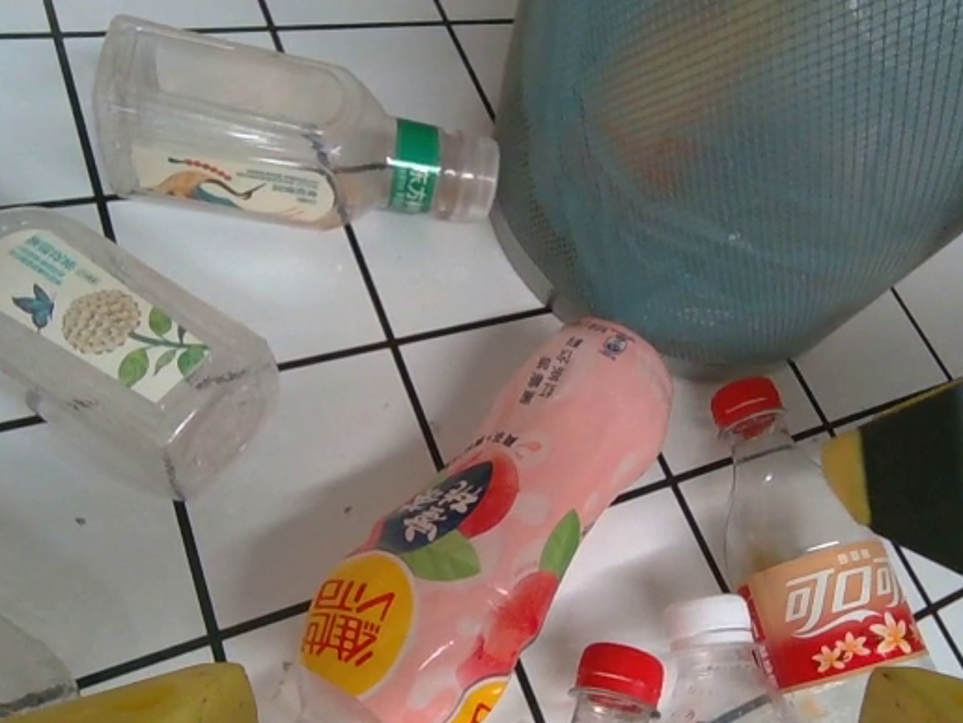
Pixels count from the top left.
If you sort the pink-labelled bottle located at (424, 619) and the green-capped bottle located at (217, 124) by negative x ascending, which is at index 0, the pink-labelled bottle located at (424, 619) or the green-capped bottle located at (217, 124)?
Answer: the pink-labelled bottle
From the camera's view, which side of the pink-labelled bottle located at (424, 619) faces away from the green-capped bottle located at (217, 124), left or right, so a sideways reach there won't hit the green-capped bottle located at (217, 124)?
Answer: right
